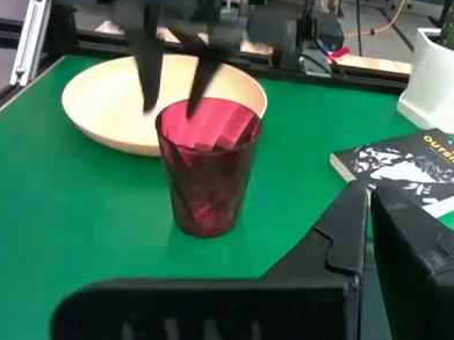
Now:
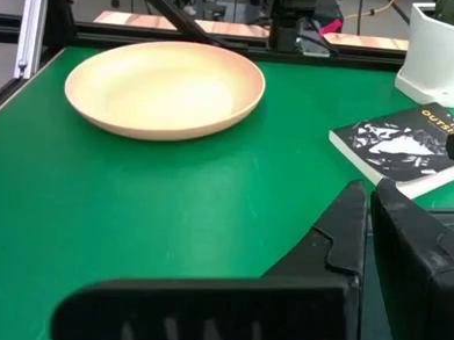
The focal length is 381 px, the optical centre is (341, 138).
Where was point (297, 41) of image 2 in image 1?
[300, 59]
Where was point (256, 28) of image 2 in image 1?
[258, 44]
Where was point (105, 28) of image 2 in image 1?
[106, 37]
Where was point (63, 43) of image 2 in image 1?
[63, 51]
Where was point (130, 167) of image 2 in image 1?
[125, 183]
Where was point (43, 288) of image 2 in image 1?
[24, 312]
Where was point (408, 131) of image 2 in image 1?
[409, 157]
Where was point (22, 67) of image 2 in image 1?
[19, 74]
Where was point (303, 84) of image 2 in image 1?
[305, 103]
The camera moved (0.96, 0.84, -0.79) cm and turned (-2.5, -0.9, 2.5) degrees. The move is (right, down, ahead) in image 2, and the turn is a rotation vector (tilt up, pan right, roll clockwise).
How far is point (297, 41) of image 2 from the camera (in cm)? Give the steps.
Match in image 1: (300, 59)
Lens distortion: small
Corrected for the turn = (300, 59) rotated by (2.5, 0.9, -2.5) degrees = (302, 43)
Shift in x = 302 − 297 = 5 px, too small to triangulate
Estimated depth ≈ 68.3 cm
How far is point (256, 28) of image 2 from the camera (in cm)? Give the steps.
Match in image 1: (258, 44)
Lens distortion: small
Corrected for the turn = (258, 44) rotated by (2.5, 0.9, -2.5) degrees = (259, 30)
Shift in x = 259 − 256 = 3 px, too small to triangulate
Estimated depth ≈ 73.9 cm
